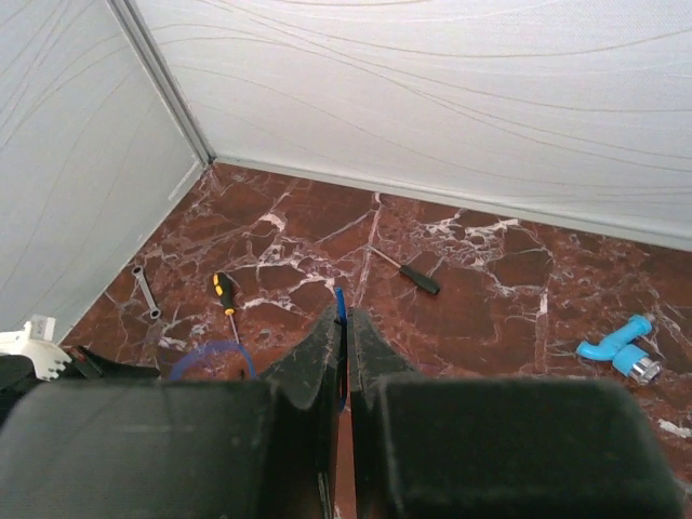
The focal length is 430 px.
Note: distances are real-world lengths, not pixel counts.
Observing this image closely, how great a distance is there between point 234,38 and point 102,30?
0.767ft

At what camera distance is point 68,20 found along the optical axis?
0.67 meters

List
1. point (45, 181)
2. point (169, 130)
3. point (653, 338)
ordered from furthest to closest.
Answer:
point (169, 130) > point (45, 181) > point (653, 338)

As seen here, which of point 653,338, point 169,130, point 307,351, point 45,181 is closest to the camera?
point 307,351

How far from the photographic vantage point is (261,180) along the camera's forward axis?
892mm

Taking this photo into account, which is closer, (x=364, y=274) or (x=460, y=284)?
(x=460, y=284)

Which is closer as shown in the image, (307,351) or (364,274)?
(307,351)

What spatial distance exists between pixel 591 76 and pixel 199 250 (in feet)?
2.23

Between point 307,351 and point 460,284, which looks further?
point 460,284

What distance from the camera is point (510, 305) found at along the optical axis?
62.6 cm

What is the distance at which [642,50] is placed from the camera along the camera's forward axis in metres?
0.47

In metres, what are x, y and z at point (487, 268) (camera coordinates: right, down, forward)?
(0.219, 0.009, 0.670)

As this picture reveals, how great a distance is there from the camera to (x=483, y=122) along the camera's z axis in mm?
632

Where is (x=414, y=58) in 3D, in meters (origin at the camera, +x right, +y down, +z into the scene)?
(0.093, -0.288, 0.596)

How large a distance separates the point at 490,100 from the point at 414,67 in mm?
117

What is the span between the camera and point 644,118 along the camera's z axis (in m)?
0.53

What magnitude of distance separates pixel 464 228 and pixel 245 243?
39.6cm

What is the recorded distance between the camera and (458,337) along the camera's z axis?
24.02 inches

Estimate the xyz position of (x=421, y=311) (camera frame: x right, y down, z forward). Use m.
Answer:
(0.110, 0.075, 0.646)

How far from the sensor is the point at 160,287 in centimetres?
76.7

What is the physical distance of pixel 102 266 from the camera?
32.57 inches

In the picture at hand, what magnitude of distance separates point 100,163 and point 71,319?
0.950ft

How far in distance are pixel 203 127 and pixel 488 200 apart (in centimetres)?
62.1
